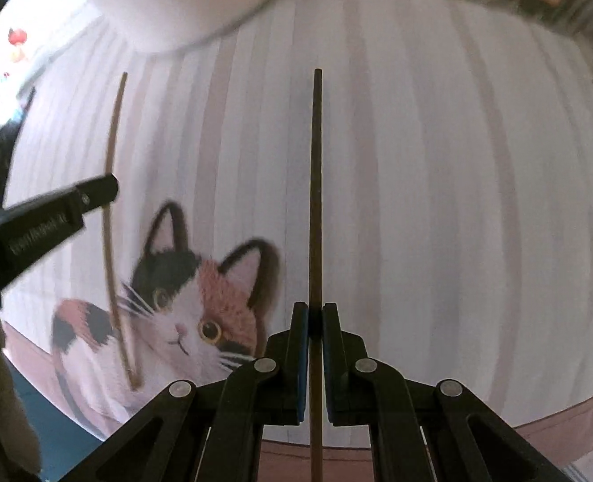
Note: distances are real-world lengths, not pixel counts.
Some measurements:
spatial distance point (449, 250) to point (549, 242): 9.4 cm
depth reading for point (480, 120): 16.1 cm
range to point (460, 303): 16.3 cm
estimated depth of point (549, 242): 14.7 cm
point (449, 250) depth: 16.6 cm
